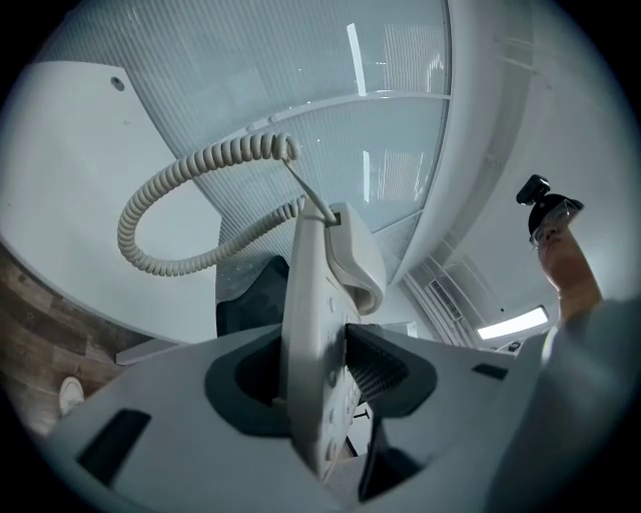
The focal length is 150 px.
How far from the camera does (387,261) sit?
6.404ft

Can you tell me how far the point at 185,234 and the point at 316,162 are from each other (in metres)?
0.652

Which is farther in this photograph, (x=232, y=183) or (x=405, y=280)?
(x=405, y=280)

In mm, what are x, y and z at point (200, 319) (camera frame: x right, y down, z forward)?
(-297, 158, 300)

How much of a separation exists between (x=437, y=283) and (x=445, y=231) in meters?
0.913

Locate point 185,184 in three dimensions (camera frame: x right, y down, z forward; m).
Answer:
(-0.532, -0.278, 0.446)

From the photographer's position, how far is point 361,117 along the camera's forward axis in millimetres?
579

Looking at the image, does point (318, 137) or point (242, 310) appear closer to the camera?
point (318, 137)

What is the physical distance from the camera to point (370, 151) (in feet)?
2.422

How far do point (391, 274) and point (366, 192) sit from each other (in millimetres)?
1904

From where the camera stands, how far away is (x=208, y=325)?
0.313 metres

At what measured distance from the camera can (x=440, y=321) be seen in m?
2.144

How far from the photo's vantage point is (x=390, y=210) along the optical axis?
3.872ft

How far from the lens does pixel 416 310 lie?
2.742 m

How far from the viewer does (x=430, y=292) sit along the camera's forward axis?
7.889 feet

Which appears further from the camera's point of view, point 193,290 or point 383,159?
point 383,159

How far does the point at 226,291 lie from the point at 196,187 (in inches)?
35.85
